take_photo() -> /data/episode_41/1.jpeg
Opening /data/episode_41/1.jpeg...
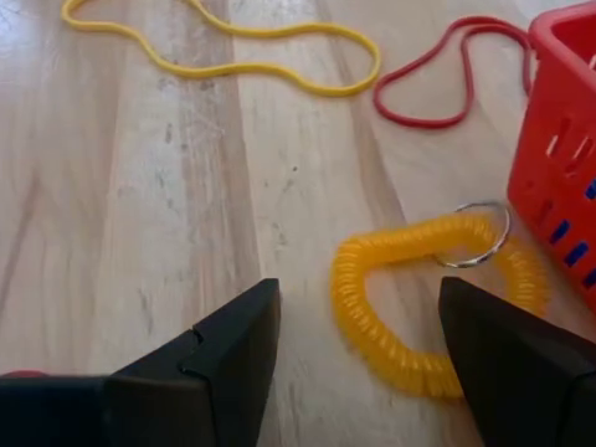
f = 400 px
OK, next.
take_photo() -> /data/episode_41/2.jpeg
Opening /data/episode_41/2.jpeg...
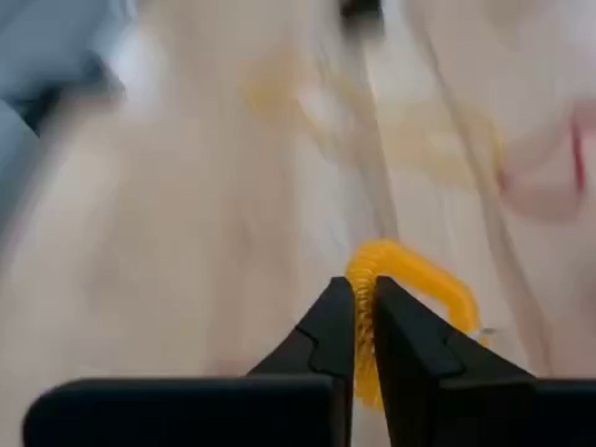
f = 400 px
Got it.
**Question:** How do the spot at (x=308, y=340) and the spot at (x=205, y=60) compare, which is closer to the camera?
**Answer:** The spot at (x=308, y=340).

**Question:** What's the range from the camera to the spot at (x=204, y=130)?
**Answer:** 23 cm.

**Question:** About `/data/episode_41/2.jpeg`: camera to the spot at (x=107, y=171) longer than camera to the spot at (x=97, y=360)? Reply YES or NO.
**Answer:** YES.

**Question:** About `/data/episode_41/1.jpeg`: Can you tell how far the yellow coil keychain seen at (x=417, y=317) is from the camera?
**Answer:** 10 cm.

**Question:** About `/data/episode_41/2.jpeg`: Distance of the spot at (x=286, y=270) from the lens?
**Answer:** 17 cm.

